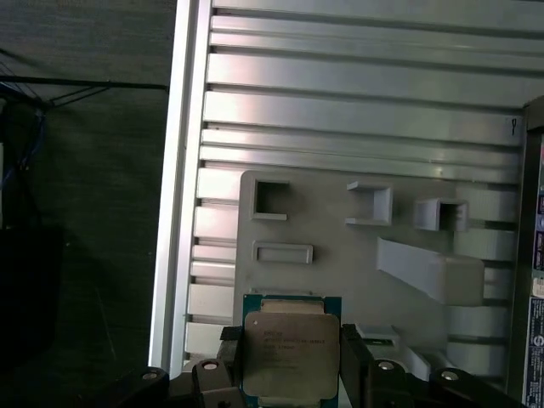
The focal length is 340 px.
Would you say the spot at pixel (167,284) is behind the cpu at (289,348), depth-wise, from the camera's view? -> yep
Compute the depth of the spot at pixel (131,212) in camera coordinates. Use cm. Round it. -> 120 cm
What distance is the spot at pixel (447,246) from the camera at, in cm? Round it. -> 34 cm
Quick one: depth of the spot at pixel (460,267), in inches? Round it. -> 8 in
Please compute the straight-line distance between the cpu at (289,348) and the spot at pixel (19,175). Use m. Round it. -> 1.33 m
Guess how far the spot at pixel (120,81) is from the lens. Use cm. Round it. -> 122 cm
